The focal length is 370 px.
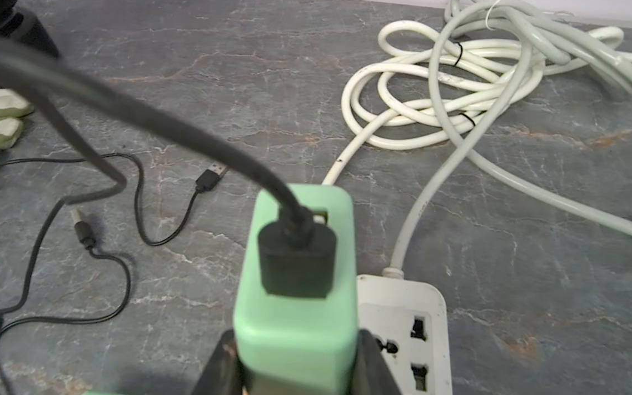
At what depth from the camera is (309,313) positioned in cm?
7.8

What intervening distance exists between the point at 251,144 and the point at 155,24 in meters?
0.237

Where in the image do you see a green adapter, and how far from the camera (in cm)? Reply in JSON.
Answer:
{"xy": [297, 309], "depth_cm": 7.8}

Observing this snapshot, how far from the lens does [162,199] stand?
280mm

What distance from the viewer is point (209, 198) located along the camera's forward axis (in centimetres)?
27.7

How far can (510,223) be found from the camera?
0.253 metres

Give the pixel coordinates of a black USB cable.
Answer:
(158,125)

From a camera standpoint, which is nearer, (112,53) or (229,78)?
(229,78)

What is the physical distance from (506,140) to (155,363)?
275mm

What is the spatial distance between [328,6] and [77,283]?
35.4cm

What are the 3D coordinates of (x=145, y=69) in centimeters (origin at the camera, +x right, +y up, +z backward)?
(-18.0, 12.7, -37.0)

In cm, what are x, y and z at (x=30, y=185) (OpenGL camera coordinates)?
(-23.7, 1.0, -29.5)

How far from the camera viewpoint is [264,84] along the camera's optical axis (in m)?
0.344

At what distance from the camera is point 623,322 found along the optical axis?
8.70 inches

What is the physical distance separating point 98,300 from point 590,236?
30.9 cm

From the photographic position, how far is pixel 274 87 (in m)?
0.340

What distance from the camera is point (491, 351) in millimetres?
216

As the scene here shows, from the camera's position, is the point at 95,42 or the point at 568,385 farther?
the point at 95,42

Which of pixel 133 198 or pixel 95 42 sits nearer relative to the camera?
pixel 133 198
